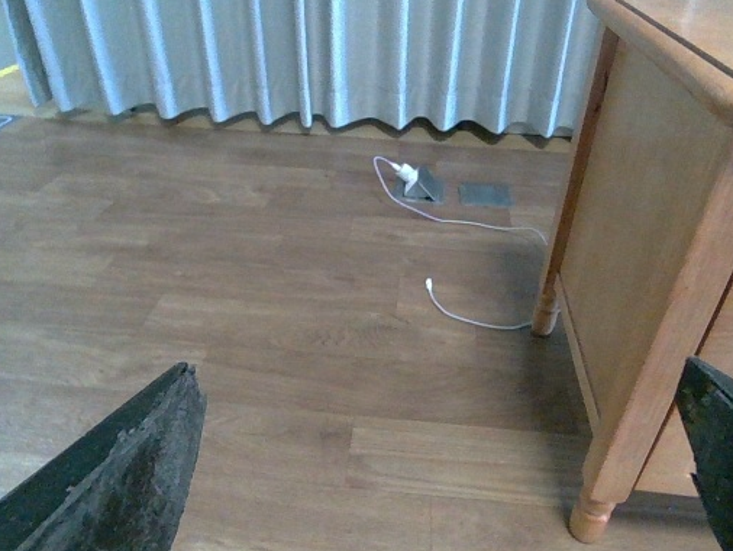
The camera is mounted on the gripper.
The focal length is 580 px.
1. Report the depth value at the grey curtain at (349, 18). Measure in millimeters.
1660 mm
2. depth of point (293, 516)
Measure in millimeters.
702 mm
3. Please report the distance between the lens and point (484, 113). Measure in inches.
73.0 in
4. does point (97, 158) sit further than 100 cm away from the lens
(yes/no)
yes
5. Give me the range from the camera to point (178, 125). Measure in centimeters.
188.5 cm
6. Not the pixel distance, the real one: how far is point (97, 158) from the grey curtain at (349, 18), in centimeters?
82.7 cm
